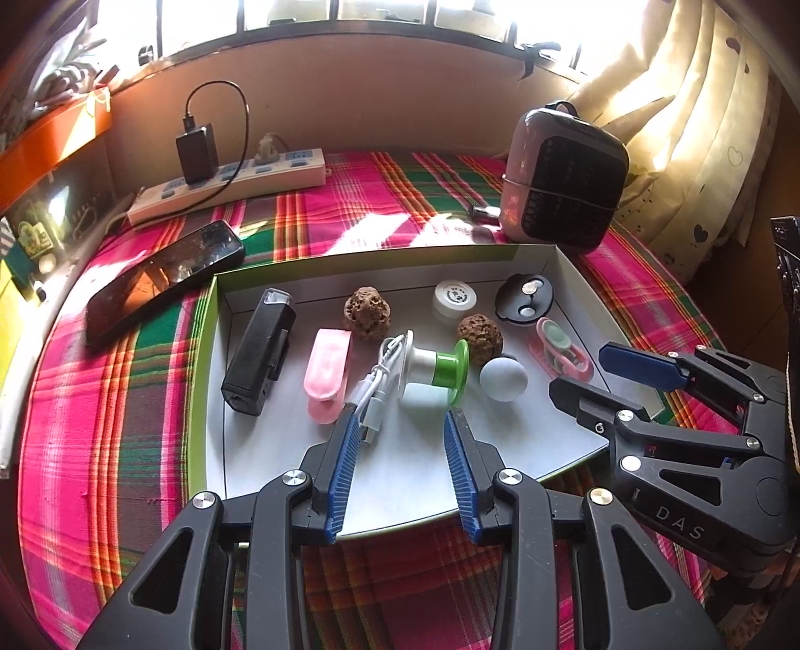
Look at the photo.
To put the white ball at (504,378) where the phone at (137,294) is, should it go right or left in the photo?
left
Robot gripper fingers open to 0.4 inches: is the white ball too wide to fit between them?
Yes.
